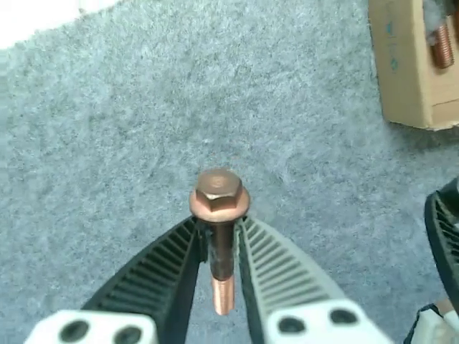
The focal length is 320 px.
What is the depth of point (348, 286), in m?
0.26
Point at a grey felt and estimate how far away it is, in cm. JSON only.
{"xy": [142, 94], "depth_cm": 22.9}
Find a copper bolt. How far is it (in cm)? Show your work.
Location: (443, 57)
Endpoints: (438, 29), (445, 67)
Span in pixels = sqrt((445 - 438)^2 + (67 - 29)^2) = 39 px
Real span: about 2.5 cm
Depth = focal length * real span / span in pixels = 320 * 2.5 / 39 = 20.5 cm
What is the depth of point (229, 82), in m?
0.23
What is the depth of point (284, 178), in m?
0.24
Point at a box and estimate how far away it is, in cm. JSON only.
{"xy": [419, 92], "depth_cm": 17.9}
